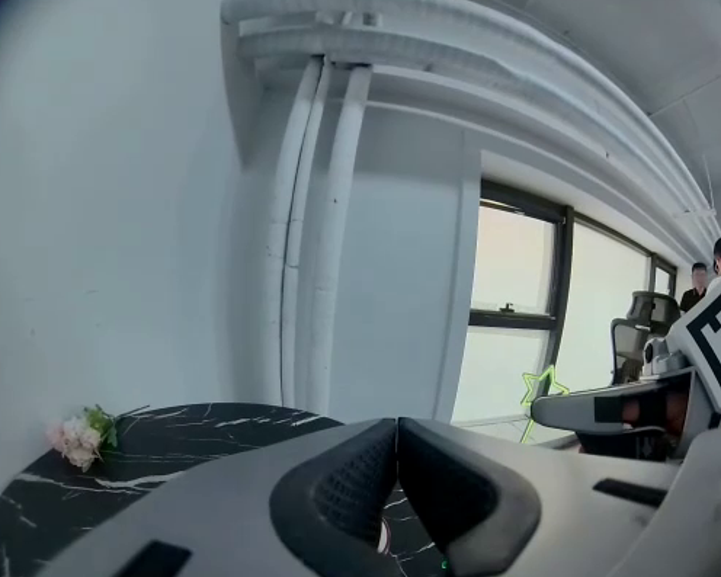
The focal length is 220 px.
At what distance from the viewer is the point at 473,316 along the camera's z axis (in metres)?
1.29

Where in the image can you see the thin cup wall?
(381,534)

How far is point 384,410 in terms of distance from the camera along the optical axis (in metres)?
1.05

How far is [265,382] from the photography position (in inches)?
32.17

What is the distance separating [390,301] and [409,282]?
127 millimetres

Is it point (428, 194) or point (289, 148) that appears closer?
point (289, 148)

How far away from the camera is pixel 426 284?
1.02 m

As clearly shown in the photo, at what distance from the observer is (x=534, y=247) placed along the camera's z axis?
1.33 metres

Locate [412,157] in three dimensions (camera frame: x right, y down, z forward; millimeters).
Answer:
(234, -650, 996)

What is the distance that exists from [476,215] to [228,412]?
1.26 meters

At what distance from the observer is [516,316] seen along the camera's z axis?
130.1cm

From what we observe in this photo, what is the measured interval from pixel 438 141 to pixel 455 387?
51.23 inches

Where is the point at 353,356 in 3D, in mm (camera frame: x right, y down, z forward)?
(-37, 330, 1037)

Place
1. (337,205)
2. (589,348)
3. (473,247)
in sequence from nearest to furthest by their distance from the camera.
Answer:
(337,205)
(473,247)
(589,348)

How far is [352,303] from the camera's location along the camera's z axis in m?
1.03

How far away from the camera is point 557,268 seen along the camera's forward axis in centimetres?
129.4

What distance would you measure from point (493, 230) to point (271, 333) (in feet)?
4.73
